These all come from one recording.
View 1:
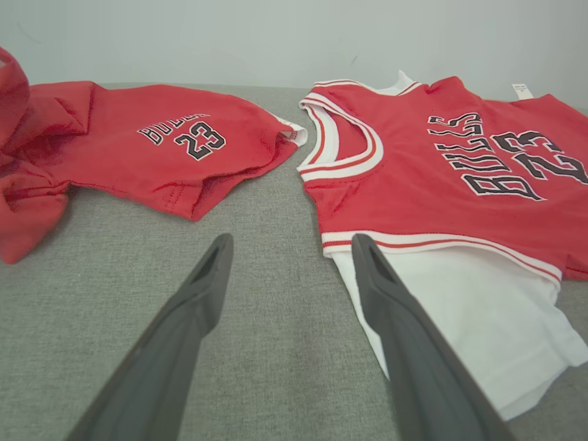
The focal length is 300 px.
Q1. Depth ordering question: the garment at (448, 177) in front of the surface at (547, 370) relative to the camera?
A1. no

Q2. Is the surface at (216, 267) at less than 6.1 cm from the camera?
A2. no

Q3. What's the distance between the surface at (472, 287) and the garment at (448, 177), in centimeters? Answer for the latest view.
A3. 10.7 cm

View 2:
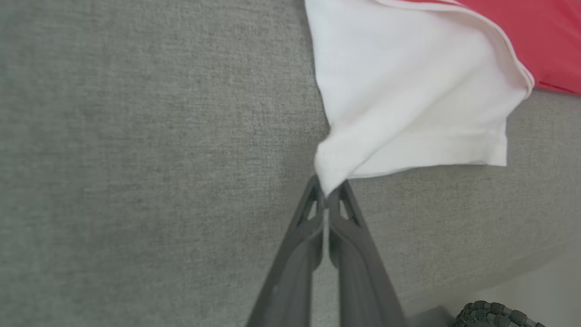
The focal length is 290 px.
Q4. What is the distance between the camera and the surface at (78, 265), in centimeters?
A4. 9.7 cm

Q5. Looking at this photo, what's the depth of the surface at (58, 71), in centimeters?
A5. 9.0 cm

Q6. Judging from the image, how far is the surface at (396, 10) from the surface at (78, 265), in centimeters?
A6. 15.9 cm

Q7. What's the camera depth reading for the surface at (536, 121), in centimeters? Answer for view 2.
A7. 16.9 cm

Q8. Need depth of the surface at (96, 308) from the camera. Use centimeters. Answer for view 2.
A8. 10.0 cm

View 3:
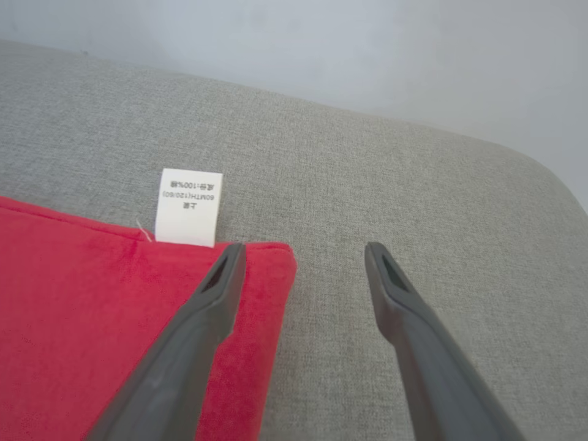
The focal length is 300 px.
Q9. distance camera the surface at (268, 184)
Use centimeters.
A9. 18.4 cm

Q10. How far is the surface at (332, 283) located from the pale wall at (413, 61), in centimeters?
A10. 35.6 cm

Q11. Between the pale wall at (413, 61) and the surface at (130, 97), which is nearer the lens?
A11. the surface at (130, 97)

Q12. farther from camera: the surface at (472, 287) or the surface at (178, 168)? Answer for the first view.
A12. the surface at (178, 168)

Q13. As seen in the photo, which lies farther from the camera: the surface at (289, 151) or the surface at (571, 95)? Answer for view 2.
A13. the surface at (571, 95)

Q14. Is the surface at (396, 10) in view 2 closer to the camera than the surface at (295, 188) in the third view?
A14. yes

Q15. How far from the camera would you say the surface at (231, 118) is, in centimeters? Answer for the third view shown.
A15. 22.4 cm

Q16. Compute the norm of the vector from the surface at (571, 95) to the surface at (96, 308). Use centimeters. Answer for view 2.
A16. 30.1 cm

